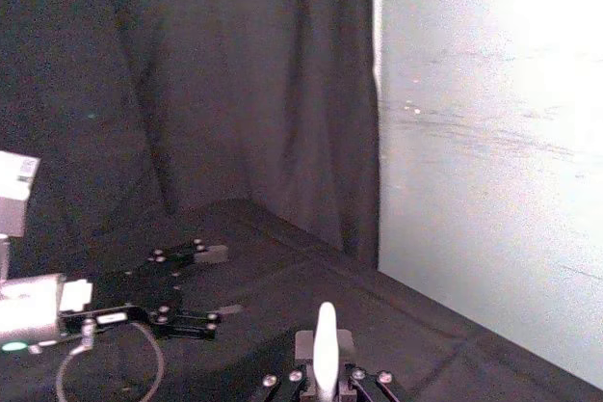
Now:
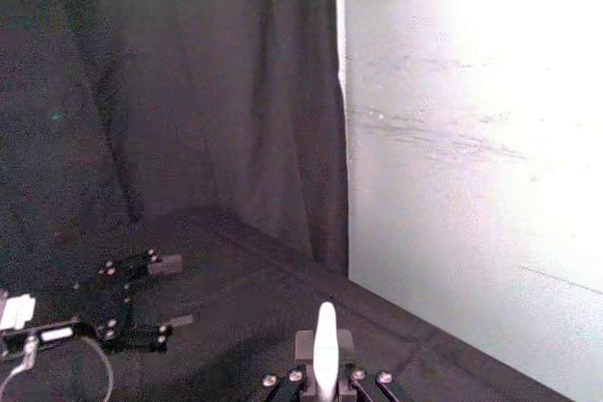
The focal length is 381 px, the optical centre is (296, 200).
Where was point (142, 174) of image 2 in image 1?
[178, 167]
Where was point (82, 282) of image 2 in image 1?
[134, 269]
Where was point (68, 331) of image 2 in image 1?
[123, 315]
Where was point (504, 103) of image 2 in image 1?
[549, 98]
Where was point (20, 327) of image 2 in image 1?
[79, 309]
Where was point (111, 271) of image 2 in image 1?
[160, 259]
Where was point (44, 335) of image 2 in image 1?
[100, 319]
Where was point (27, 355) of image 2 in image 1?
[85, 337]
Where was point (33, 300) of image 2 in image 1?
[89, 284]
